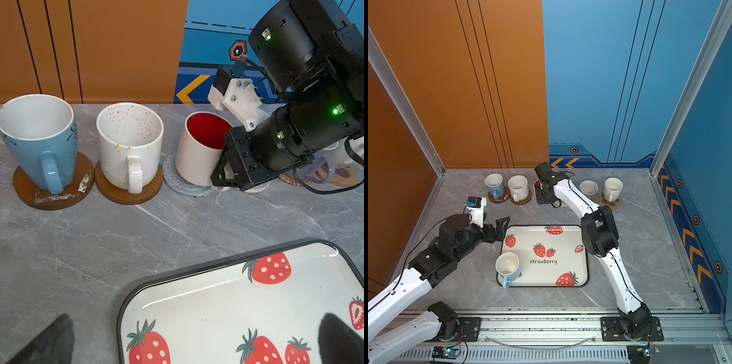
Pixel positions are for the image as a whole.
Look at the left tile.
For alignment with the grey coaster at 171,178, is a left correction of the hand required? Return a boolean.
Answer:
true
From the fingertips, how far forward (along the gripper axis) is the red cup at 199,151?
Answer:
Approximately 279 millimeters.
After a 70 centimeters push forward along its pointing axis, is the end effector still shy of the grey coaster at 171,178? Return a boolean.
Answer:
false
